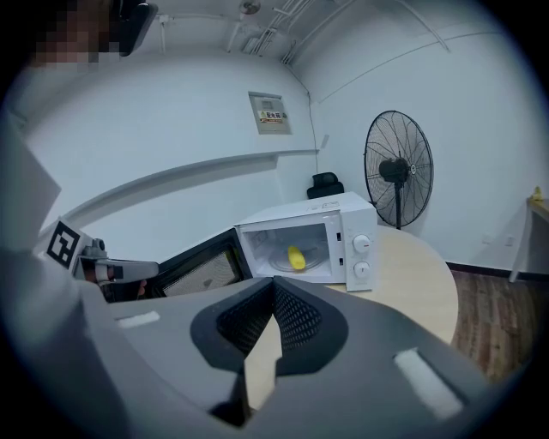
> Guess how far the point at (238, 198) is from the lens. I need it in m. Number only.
1.27
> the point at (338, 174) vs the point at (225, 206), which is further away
point at (338, 174)
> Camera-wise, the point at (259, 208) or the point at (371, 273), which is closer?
point at (371, 273)
